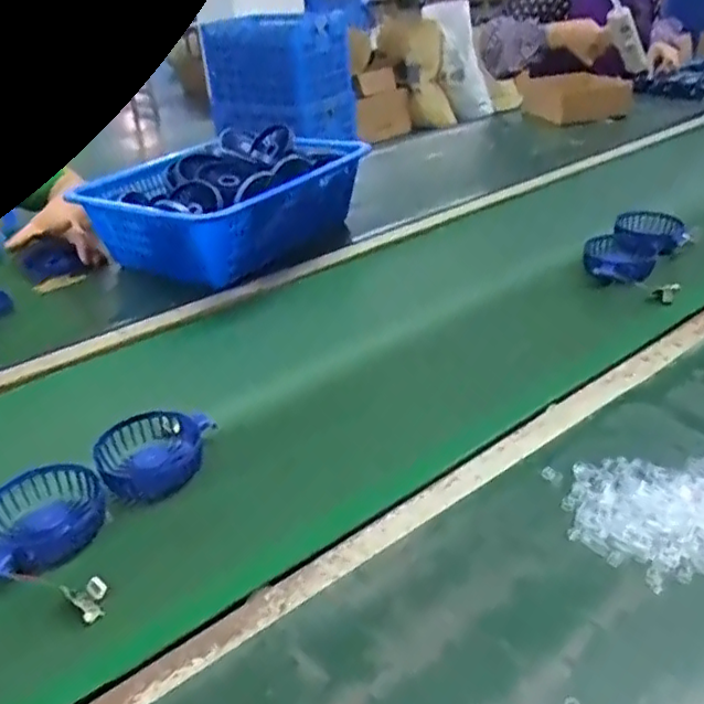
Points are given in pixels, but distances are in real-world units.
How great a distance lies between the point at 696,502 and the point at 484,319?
17.55 inches

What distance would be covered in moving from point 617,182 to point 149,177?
0.902 meters

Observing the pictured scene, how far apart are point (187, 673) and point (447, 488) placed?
0.778 feet

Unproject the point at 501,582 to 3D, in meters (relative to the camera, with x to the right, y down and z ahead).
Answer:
(0.101, 0.155, 0.466)

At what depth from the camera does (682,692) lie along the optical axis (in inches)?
15.52

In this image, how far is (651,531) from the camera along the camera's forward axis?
19.08 inches

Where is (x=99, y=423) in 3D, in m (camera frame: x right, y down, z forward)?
(-0.398, 0.112, 1.089)

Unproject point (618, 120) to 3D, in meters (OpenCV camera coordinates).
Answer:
(0.587, -0.509, 1.520)

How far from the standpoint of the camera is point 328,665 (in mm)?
413

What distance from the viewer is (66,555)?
51.4 centimetres

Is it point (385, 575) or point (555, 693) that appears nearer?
point (555, 693)

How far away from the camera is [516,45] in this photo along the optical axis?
1.676 m

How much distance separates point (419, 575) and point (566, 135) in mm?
1096

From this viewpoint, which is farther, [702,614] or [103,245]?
[103,245]

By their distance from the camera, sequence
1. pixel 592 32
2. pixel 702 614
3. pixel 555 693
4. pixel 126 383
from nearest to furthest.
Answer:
pixel 555 693 < pixel 702 614 < pixel 126 383 < pixel 592 32

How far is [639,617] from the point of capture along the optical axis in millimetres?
439

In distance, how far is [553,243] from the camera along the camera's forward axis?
5.231 feet

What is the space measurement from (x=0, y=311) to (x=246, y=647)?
1.960ft

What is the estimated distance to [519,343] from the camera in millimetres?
906

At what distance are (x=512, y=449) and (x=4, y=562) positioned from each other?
395mm

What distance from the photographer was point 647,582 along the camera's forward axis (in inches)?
18.20

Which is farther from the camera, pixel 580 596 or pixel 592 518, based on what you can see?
pixel 592 518

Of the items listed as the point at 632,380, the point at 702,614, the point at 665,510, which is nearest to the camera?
the point at 702,614
